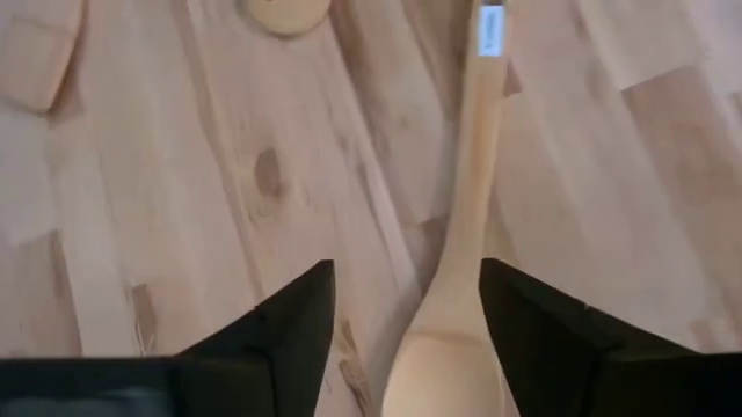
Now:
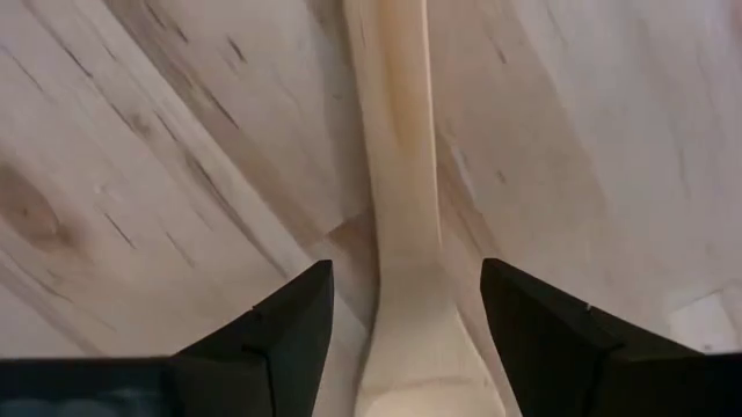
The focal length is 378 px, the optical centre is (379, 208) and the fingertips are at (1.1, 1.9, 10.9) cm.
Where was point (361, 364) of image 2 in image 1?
[411, 317]
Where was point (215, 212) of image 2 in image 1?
[361, 199]
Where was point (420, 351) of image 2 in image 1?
[452, 316]
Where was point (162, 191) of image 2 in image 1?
[339, 181]
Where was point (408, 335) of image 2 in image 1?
[447, 302]
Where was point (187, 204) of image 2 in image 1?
[349, 191]
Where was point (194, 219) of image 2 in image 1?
[349, 200]
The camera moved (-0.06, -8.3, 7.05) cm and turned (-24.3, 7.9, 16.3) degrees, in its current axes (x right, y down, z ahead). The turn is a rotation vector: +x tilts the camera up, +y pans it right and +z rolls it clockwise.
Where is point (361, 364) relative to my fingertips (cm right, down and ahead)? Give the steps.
Match in image 1: (411, 317)
Lens distortion: small
Corrected for the turn = (411, 317) rotated by (24.3, -7.9, -16.3) degrees = (364, 150)
Shift in y = 150 − 364 = -214 px
Pixels from centre = 150 − 208 = -58 px
Depth = (focal length × move down − pixels from centre × move ahead) ÷ shift = (378 × (-8.3) − (-58) × 7.05) ÷ (-214) = (-3137.4 − (-408.9)) ÷ (-214) = -2728.5 ÷ (-214) = 12.8 cm
Right of the camera = (x − centre x) × depth ÷ focal length = (361 − 379) × 12.8 ÷ 378 = -0.6 cm
Down from the camera = (y − centre y) × depth ÷ focal length = (364 − 208) × 12.8 ÷ 378 = 5.3 cm
Offset = (right, down, depth) − fingertips = (-0.6, 5.3, 12.8) − (1.1, 1.9, 10.9) = (-1.7, 3.4, 1.9) cm
Is that point where the fingertips would close? no
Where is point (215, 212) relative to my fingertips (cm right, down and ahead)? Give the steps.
Match in image 1: (361, 199)
Lens distortion: small
Corrected for the turn = (361, 199) rotated by (24.3, -7.9, -16.3) degrees = (276, 41)
Shift in y = 41 − 212 = -171 px
Pixels from centre = 41 − 208 = -167 px
Depth = (focal length × move down − pixels from centre × move ahead) ÷ shift = (378 × (-8.3) − (-167) × 7.05) ÷ (-171) = (-3137.4 − (-1177.35)) ÷ (-171) = -1960.05 ÷ (-171) = 11.5 cm
Right of the camera = (x − centre x) × depth ÷ focal length = (215 − 379) × 11.5 ÷ 378 = -5.0 cm
Down from the camera = (y − centre y) × depth ÷ focal length = (212 − 208) × 11.5 ÷ 378 = 0.1 cm
Offset = (right, down, depth) − fingertips = (-5.0, 0.1, 11.5) − (1.1, 1.9, 10.9) = (-6.1, -1.8, 0.6) cm
Is that point where the fingertips would close? no
